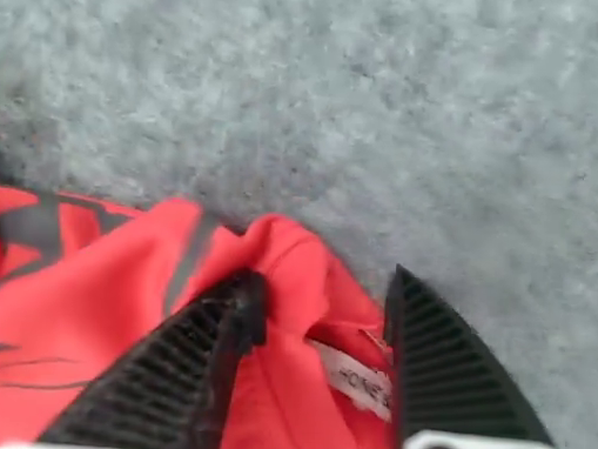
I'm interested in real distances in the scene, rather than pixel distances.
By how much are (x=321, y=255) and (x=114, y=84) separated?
0.07 meters

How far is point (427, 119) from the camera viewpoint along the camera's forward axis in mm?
131

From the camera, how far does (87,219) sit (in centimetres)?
13.7

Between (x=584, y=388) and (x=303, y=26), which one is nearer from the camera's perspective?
(x=303, y=26)

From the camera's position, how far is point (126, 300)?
5.29 inches

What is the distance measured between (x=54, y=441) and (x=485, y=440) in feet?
0.21

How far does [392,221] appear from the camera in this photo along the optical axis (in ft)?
0.47

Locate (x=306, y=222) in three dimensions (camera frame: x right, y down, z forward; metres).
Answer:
(0.002, 0.000, 0.142)

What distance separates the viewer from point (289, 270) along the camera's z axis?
13.4 cm

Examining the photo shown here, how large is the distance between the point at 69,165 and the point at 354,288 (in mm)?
81

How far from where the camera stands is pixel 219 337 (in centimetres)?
10.7

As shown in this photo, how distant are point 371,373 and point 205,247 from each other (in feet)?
0.18

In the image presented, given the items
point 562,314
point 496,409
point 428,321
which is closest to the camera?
point 496,409

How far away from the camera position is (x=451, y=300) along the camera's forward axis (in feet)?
0.50

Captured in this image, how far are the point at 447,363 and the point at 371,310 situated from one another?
45mm

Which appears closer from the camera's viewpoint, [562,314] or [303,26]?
[303,26]

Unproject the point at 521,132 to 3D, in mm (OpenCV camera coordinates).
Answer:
(55, -23, 132)

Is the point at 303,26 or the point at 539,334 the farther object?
the point at 539,334

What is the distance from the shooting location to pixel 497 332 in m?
0.16

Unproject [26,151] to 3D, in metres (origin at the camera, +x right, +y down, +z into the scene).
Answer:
(-0.069, -0.019, 0.136)

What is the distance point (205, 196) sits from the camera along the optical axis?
0.459ft

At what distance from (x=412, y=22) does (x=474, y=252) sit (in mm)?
62

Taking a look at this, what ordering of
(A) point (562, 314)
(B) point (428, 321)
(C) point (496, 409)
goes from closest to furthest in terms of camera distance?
(C) point (496, 409), (B) point (428, 321), (A) point (562, 314)
